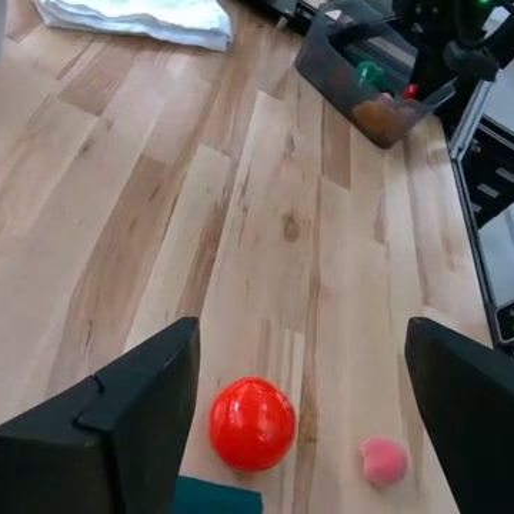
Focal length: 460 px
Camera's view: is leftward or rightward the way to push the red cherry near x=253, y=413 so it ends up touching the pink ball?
rightward

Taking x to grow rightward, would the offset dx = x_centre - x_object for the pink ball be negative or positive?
negative

